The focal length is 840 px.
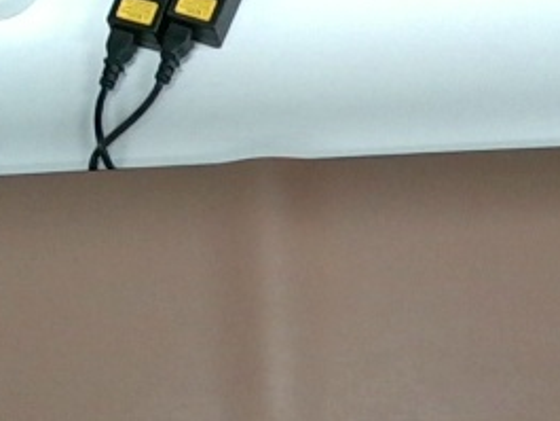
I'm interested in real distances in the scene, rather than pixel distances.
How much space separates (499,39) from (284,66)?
0.563 feet

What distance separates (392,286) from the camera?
0.623m

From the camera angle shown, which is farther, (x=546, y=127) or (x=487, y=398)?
(x=546, y=127)

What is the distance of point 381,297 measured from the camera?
619mm

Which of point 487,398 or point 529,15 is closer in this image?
point 487,398

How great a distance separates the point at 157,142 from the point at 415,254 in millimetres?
220

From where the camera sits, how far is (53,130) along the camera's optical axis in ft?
2.230

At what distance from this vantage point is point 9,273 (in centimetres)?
64.5

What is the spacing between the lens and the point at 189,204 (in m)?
0.665

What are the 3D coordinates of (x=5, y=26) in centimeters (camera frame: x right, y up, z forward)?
(-21.3, 14.1, 69.8)

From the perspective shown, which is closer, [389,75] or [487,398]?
[487,398]

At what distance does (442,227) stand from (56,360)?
305 millimetres

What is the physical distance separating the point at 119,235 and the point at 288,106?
16.6 cm

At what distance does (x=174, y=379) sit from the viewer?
0.599 metres

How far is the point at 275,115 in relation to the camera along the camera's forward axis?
67.7 cm

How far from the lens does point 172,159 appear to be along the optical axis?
680 mm

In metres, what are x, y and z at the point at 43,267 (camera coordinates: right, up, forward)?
(-0.178, -0.044, 0.645)

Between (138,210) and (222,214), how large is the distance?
0.066 meters

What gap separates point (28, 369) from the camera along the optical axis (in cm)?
60.9

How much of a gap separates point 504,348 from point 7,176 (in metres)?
0.406

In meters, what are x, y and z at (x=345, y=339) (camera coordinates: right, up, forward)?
(0.048, -0.094, 0.605)
